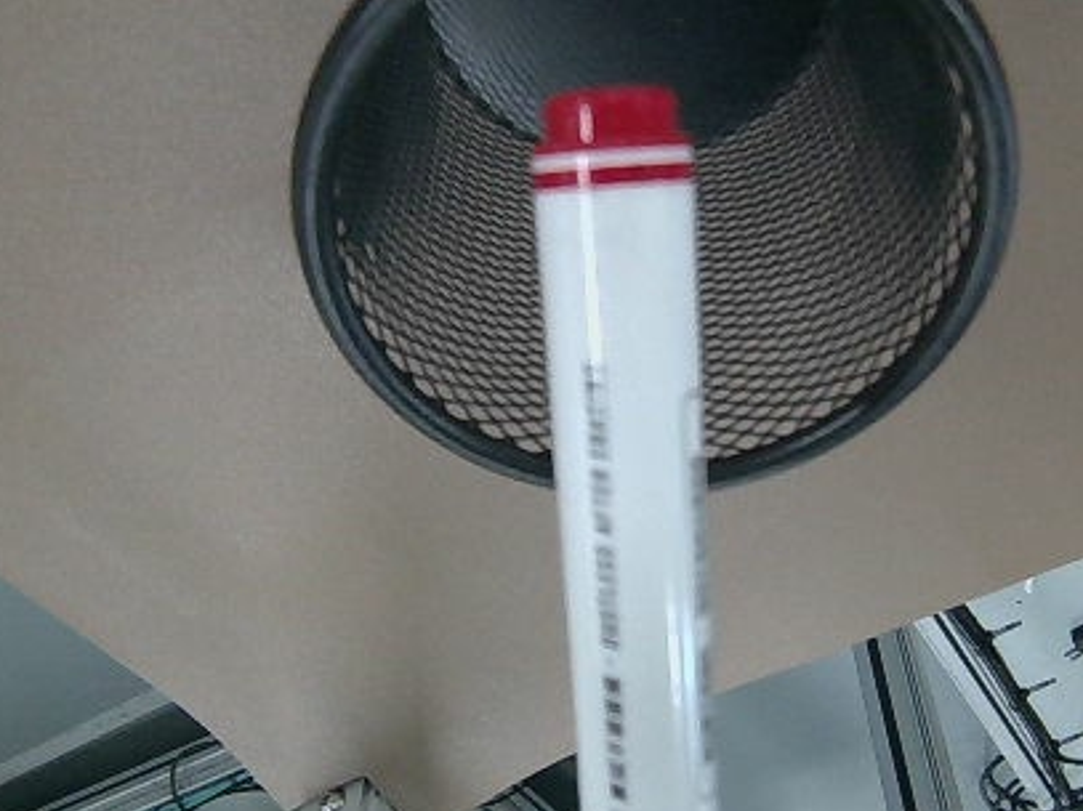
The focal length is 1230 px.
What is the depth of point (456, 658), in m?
0.378
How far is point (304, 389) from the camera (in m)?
0.309
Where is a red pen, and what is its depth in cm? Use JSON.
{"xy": [634, 615], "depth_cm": 11.0}
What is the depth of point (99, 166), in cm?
26.7
